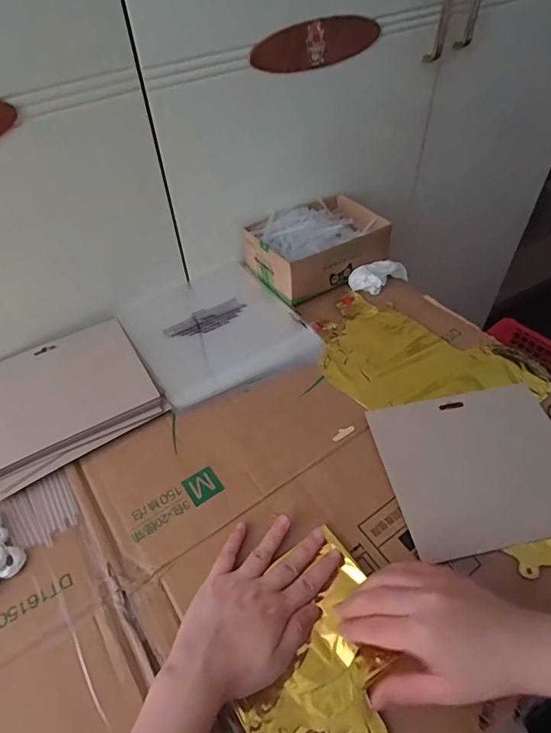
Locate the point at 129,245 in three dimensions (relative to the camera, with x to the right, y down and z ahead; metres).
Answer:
(-0.233, -0.193, 0.708)

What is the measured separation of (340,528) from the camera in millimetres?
422

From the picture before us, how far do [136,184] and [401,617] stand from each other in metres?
0.667

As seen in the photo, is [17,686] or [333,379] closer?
[17,686]

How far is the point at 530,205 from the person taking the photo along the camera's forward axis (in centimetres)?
110.9

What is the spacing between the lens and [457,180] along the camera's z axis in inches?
42.89

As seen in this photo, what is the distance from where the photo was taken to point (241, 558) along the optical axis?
0.397 m

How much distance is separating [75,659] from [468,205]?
120.4 cm

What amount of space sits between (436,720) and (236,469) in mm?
260

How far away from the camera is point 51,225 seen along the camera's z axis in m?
0.671

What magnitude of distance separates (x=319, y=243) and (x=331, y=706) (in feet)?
1.668

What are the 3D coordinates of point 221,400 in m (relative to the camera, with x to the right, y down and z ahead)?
(-0.065, 0.041, 0.528)

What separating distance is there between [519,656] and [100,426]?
1.422ft

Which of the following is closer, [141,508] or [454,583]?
[454,583]

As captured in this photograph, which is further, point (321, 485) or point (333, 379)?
point (333, 379)

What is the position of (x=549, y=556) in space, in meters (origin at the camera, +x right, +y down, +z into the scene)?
(0.247, 0.171, 0.399)

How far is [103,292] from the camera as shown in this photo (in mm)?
697

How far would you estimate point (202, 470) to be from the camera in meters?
0.464

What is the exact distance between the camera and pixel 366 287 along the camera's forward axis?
63.8 cm

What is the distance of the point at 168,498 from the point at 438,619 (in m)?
0.266

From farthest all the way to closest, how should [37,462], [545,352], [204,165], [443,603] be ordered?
1. [545,352]
2. [204,165]
3. [37,462]
4. [443,603]

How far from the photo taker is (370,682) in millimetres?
337

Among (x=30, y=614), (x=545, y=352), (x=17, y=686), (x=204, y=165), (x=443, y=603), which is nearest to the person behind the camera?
(x=443, y=603)
